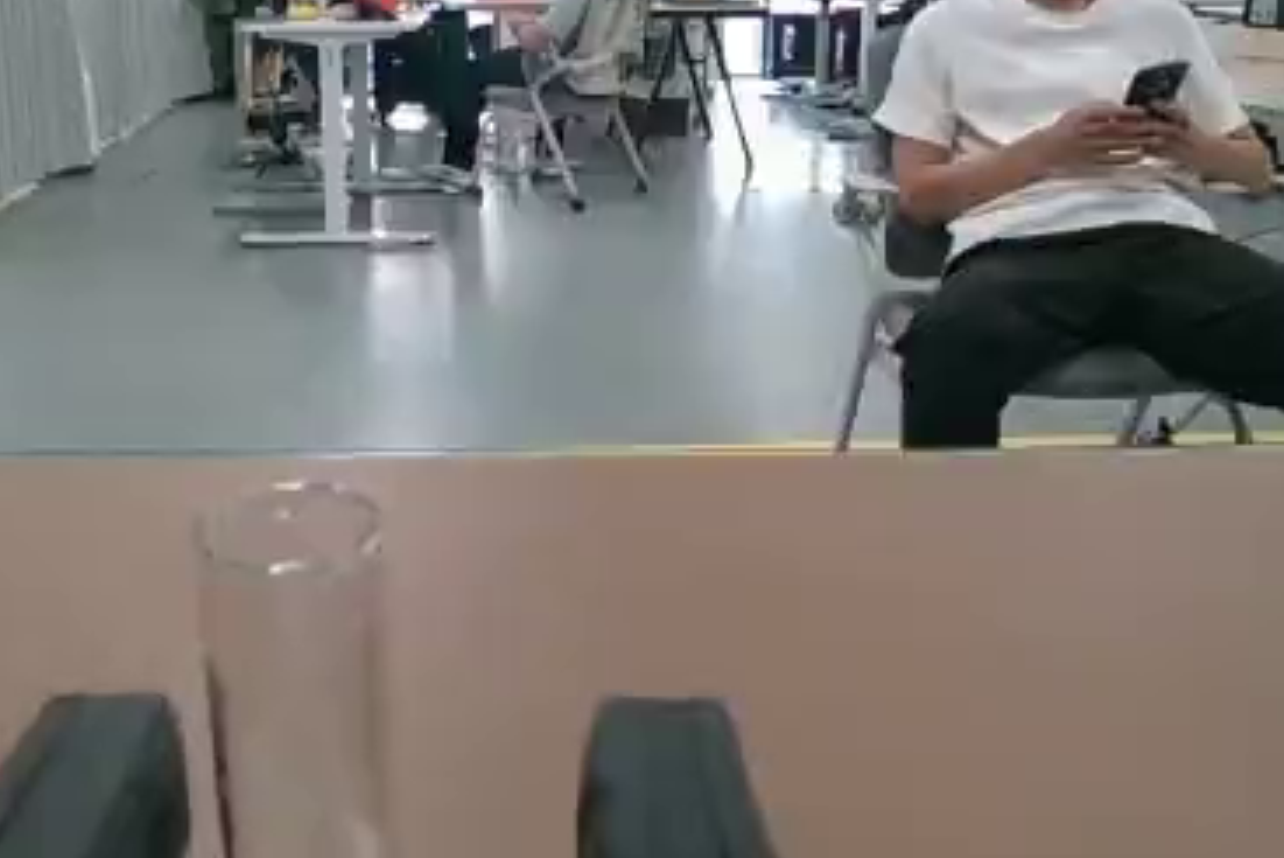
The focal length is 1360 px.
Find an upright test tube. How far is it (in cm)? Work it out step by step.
Position in the image: (299, 796)
Edges: (221, 825), (385, 810)
Apparent size = √((385 - 221)² + (825 - 810)²) = 165 px
Real size ≈ 1.7 cm
Distance = focal length · real size / apparent size = 1360 · 1.7 / 165 = 14.0 cm
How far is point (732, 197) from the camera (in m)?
5.32
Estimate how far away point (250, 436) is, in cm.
291.3
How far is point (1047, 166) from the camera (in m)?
1.87
